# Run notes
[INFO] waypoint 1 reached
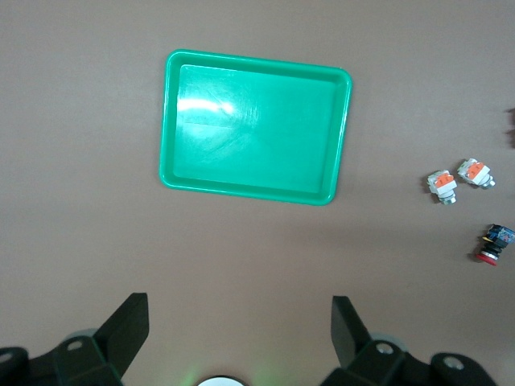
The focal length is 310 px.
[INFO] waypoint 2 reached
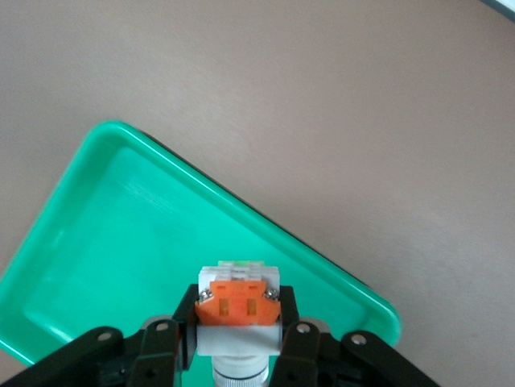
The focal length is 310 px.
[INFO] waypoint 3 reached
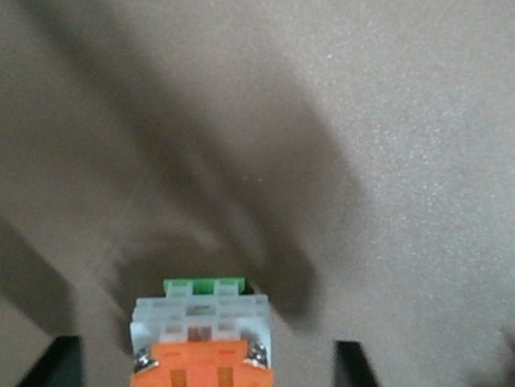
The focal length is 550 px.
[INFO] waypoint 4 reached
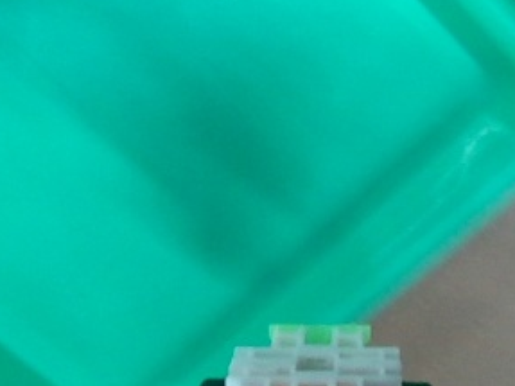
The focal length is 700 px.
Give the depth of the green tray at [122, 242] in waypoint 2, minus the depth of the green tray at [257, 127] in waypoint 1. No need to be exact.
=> -29 cm.
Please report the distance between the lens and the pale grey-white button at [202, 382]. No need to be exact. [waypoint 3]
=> About 14 cm.
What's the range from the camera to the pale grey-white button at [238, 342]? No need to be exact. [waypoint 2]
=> About 13 cm.
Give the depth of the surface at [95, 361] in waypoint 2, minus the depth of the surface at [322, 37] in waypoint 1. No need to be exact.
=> -47 cm.
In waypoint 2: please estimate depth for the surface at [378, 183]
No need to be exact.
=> About 30 cm.
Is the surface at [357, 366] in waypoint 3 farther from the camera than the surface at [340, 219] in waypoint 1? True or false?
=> False.
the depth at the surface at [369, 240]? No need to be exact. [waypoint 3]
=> About 16 cm.
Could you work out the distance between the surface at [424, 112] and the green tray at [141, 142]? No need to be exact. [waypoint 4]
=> About 10 cm.
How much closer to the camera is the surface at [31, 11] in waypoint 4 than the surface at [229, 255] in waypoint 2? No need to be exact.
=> 7 cm.
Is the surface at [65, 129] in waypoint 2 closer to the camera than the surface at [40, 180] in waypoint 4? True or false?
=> False.
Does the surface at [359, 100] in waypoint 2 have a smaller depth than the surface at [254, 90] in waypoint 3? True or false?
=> False.
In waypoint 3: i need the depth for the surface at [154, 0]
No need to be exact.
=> About 13 cm.
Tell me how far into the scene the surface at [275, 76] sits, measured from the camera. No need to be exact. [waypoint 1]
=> About 58 cm.
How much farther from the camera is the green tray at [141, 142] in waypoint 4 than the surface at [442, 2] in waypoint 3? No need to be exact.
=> 12 cm.
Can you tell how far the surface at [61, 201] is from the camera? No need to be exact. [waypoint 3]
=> About 15 cm.
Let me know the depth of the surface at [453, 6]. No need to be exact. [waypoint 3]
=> About 13 cm.
